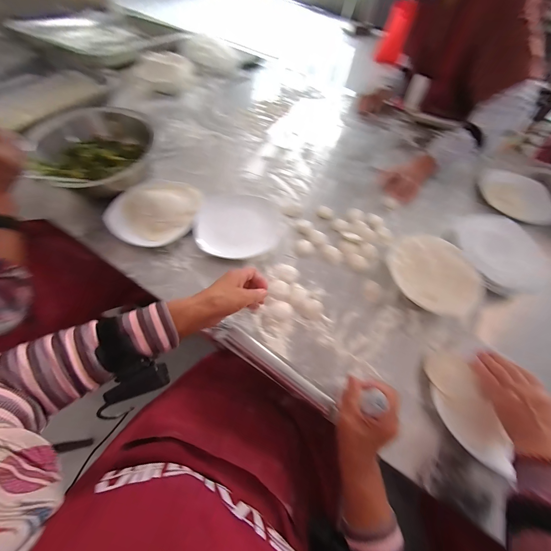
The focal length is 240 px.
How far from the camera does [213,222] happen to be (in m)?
0.54

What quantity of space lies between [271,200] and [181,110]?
1.499 feet

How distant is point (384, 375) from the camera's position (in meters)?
0.42

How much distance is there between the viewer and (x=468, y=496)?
35.5cm

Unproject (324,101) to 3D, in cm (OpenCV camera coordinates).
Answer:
(17.5, -61.6, 84.6)

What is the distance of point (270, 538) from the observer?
252mm

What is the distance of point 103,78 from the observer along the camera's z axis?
774 millimetres

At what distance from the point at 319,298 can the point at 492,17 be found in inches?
30.72

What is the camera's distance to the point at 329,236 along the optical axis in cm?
54.6

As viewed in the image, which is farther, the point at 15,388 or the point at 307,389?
the point at 307,389

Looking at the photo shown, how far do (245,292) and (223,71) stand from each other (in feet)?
3.16

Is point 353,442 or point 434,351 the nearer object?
point 353,442

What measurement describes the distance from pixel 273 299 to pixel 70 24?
4.387 ft

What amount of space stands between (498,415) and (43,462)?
56.6 centimetres

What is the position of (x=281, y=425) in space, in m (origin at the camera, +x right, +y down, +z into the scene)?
(0.011, 0.271, 0.431)

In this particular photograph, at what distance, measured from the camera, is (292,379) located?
14.91 inches

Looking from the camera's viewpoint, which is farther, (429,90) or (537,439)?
(429,90)

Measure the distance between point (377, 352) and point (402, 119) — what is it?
846mm

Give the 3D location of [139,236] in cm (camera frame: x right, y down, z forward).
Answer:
(-28.9, -8.2, 50.7)

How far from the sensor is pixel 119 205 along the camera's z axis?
52.0 cm

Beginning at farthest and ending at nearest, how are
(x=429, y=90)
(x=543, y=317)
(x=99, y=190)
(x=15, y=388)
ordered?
(x=429, y=90) > (x=543, y=317) > (x=99, y=190) > (x=15, y=388)

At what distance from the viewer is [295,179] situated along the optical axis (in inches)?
25.34

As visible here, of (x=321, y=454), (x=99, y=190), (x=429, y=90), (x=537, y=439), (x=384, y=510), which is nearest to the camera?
(x=384, y=510)
